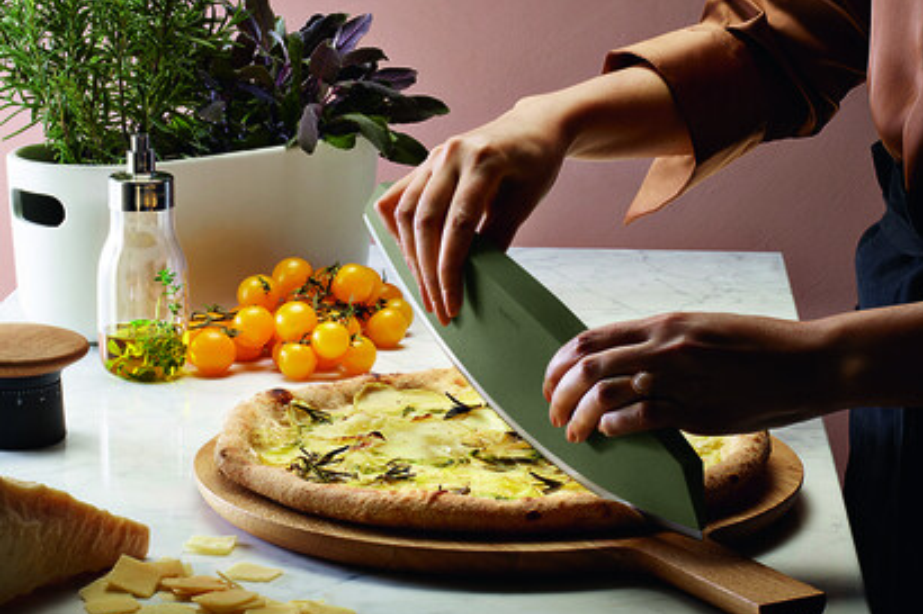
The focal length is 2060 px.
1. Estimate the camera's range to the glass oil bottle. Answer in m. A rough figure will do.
1.38 meters
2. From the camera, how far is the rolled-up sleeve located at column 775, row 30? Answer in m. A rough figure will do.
1.29 meters
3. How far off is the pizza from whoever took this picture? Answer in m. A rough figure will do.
1.16 meters
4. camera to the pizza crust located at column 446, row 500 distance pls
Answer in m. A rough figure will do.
1.06 meters
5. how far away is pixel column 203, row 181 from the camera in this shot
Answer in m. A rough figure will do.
1.48 meters
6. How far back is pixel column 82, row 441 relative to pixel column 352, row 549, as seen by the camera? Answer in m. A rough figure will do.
0.19 meters
